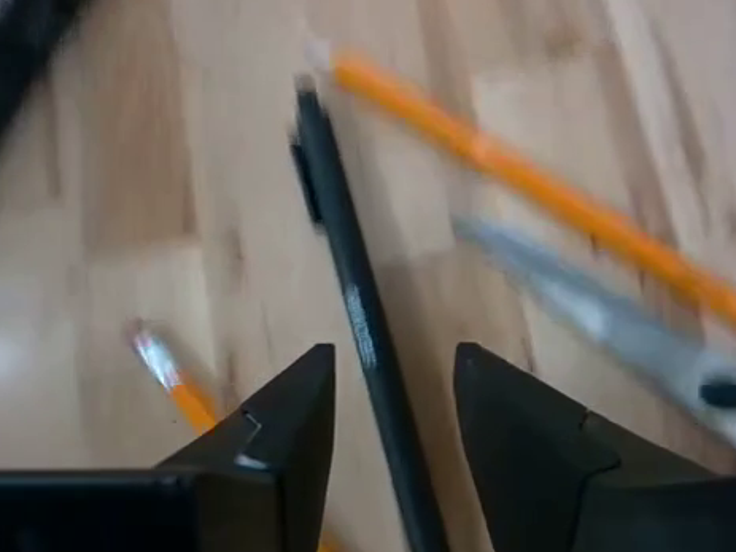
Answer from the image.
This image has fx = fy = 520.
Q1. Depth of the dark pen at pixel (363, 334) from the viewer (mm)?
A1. 140 millimetres

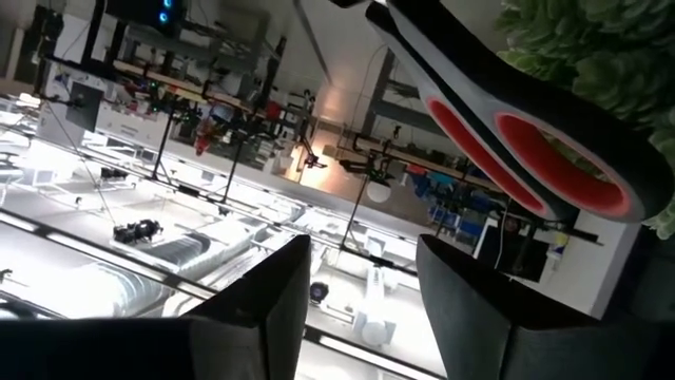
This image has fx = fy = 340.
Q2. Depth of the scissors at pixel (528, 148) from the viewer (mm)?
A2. 101 millimetres

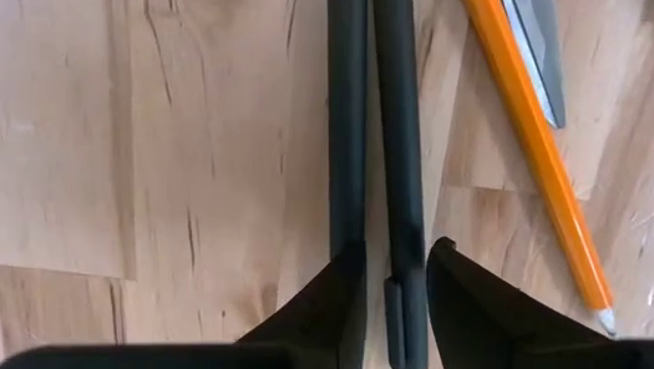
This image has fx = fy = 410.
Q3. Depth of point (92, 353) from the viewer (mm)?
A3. 36 millimetres

